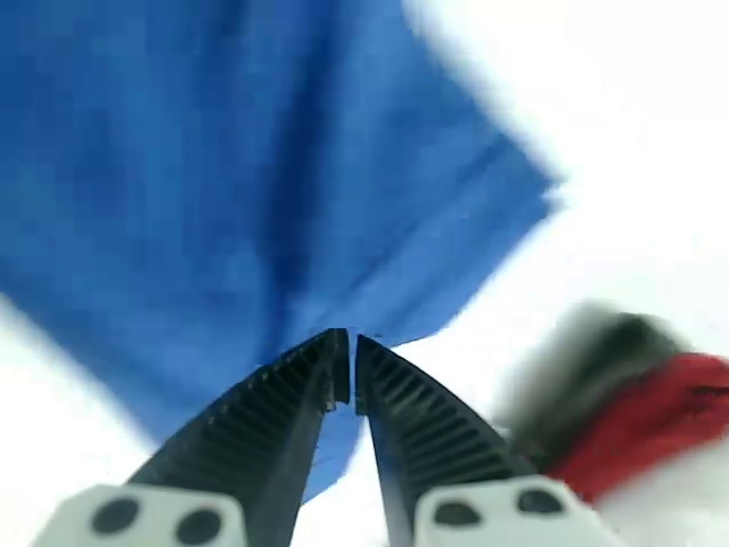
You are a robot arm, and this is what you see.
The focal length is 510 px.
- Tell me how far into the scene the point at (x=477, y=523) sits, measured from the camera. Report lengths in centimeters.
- It's 7.1 centimeters away.
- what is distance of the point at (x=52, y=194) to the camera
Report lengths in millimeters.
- Close to 141 millimeters.
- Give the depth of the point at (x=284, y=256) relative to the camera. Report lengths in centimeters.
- 16.2 centimeters, roughly.
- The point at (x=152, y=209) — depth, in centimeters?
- Estimated at 14.9 centimeters.
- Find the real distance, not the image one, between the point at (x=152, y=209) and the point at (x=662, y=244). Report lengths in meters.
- Estimated: 0.186 meters.
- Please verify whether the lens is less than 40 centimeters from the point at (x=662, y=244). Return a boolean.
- true
